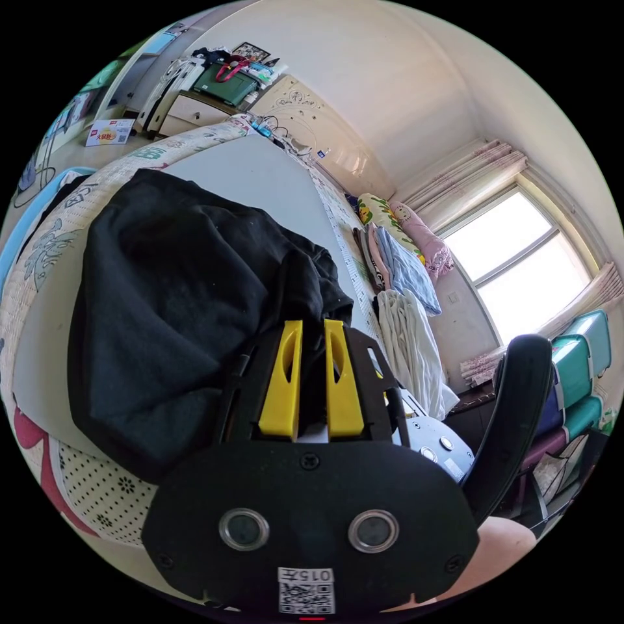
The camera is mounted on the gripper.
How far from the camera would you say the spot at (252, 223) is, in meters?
The spot at (252, 223) sits about 0.216 meters away.
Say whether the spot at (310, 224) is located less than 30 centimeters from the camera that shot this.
No
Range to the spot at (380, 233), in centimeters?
Somewhere near 81.1 centimeters.
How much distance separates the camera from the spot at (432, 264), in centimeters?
I'd estimate 144.1 centimeters.
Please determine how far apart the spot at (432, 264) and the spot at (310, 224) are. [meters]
Looks like 1.470 meters.
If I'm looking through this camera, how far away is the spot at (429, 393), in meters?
I'd say 0.443 meters.
